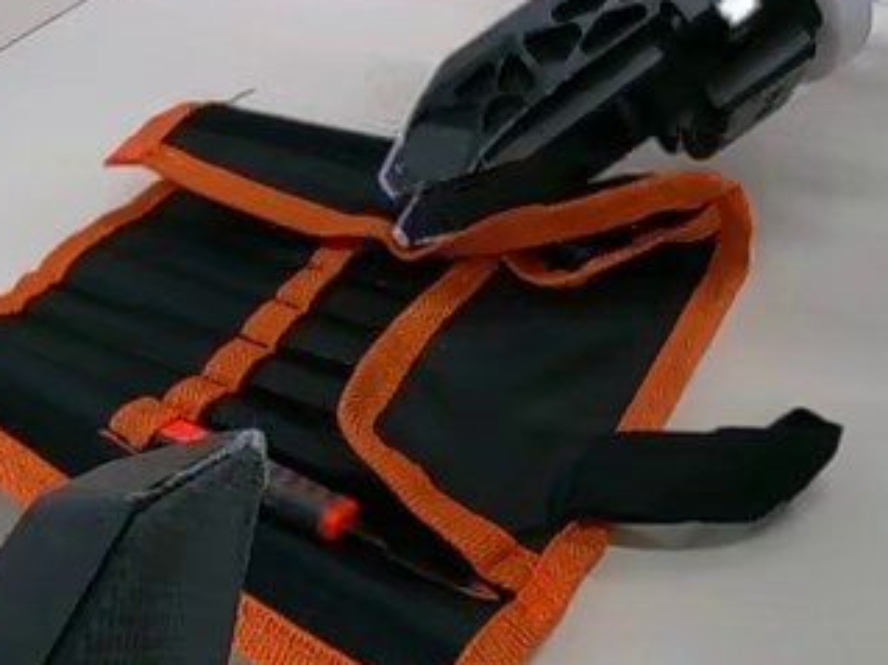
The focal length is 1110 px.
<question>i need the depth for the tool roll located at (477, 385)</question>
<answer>24.0 centimeters</answer>
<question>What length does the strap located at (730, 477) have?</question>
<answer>5.5 centimeters</answer>
